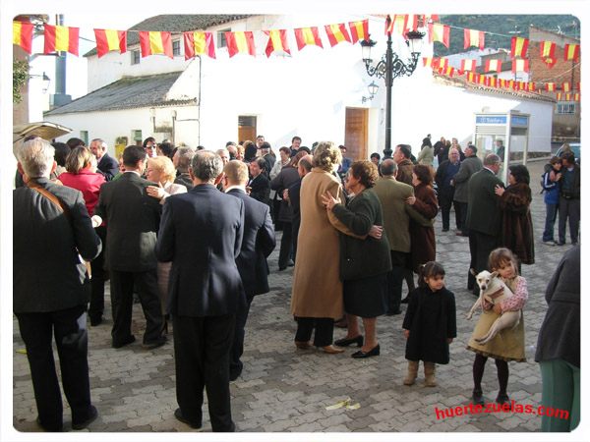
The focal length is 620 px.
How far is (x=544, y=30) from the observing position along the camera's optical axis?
3571 centimetres

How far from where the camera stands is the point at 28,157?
4044 mm

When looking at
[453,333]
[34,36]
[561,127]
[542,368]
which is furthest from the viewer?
[561,127]

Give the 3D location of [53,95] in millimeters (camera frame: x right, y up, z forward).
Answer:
(-13338, 6927, 34479)

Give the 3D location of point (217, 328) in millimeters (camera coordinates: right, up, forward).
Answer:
(-528, -736, 4266)

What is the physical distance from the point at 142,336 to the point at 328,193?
243 cm

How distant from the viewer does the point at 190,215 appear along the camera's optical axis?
417 cm

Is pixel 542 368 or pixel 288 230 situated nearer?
pixel 542 368

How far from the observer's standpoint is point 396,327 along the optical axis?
6.68m

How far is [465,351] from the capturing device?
19.6ft

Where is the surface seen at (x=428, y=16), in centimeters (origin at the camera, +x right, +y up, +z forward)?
(337, 519, 1578)

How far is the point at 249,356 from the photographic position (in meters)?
5.82

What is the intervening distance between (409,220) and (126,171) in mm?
3202

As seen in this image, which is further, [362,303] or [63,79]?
[63,79]

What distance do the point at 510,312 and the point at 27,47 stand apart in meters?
9.84

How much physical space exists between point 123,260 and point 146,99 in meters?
16.5

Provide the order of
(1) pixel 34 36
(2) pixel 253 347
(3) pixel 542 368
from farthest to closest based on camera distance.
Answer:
1. (1) pixel 34 36
2. (2) pixel 253 347
3. (3) pixel 542 368

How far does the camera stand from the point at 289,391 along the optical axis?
5.00 metres

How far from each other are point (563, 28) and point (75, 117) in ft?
120

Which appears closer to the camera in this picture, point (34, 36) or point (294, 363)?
point (294, 363)

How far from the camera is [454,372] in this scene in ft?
17.7

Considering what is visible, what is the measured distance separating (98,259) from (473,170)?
7713 millimetres

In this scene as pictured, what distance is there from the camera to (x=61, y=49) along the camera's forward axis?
11.9 meters
